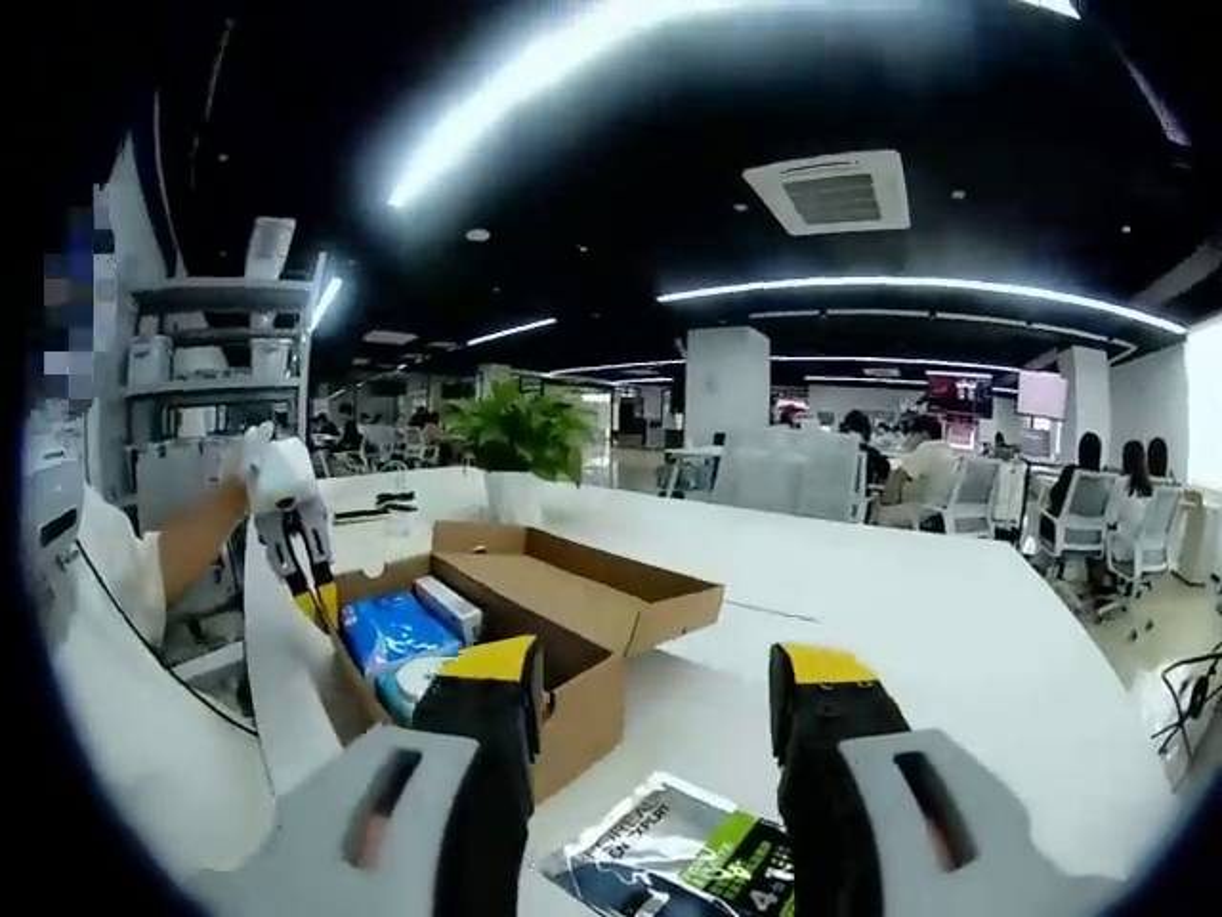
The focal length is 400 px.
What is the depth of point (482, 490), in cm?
131.6
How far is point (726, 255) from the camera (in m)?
3.24
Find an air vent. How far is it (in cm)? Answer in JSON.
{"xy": [833, 190], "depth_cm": 182.9}
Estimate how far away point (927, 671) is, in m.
0.31
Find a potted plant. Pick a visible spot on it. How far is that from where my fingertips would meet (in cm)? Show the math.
Where the fingertips would meet: pixel (675, 629), depth ~ 12.8 cm
Potted plant: pixel (520, 436), depth ~ 87.0 cm
Forward = object depth - fingertip depth = 87.0 - 12.8 = 74.2 cm
Right of the fingertips ~ -28.3 cm
Down from the fingertips ~ -12.0 cm
Distance = sqrt(forward**2 + right**2 + down**2) = sqrt(74.2**2 + (-28.3)**2 + (-12.0)**2) = 80.3 cm
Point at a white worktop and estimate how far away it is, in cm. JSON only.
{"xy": [917, 612], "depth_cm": 45.2}
